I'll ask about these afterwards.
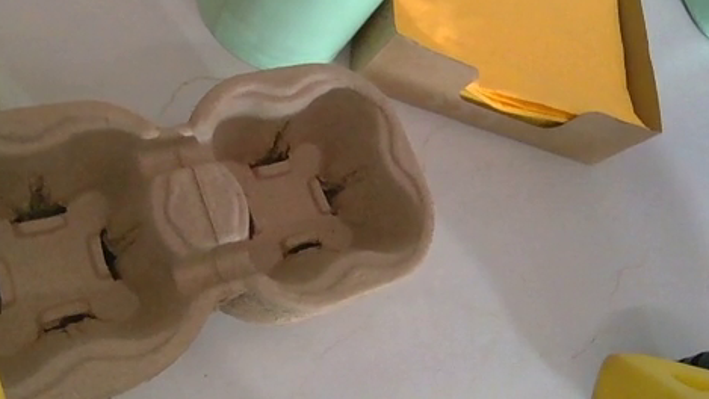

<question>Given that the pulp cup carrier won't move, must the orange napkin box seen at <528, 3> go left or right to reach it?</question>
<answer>left</answer>
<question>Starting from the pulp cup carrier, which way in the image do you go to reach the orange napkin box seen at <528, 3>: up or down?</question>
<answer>up</answer>
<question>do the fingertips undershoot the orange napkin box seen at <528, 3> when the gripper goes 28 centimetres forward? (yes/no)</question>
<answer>yes</answer>
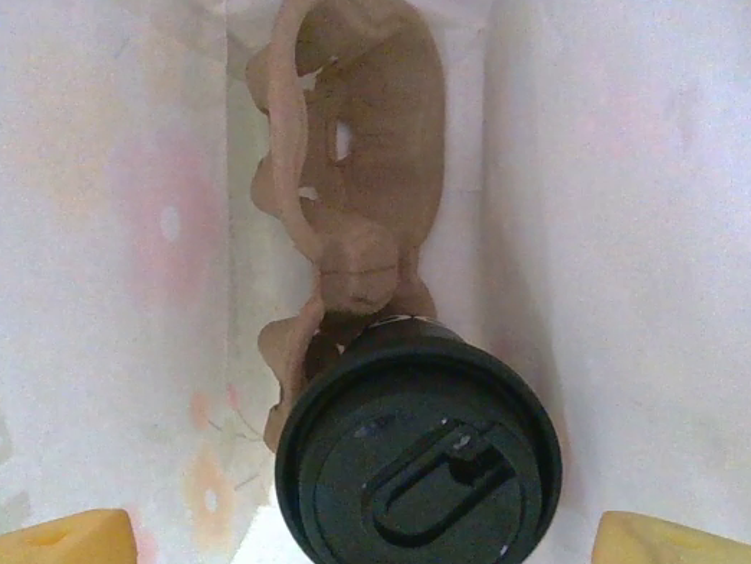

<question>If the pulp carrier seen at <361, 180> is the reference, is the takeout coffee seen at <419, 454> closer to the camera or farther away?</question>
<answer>closer</answer>
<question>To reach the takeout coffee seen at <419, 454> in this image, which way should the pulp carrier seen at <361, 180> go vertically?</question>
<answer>down</answer>
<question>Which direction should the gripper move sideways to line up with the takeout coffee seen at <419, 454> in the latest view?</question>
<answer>right</answer>
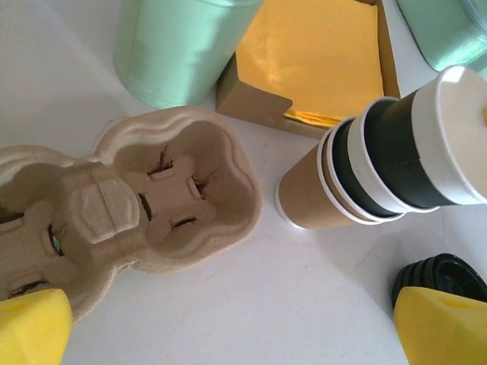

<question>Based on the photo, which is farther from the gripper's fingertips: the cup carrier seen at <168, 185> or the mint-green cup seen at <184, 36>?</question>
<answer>the mint-green cup</answer>
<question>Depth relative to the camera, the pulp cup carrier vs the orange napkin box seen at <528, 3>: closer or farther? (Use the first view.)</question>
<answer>closer</answer>
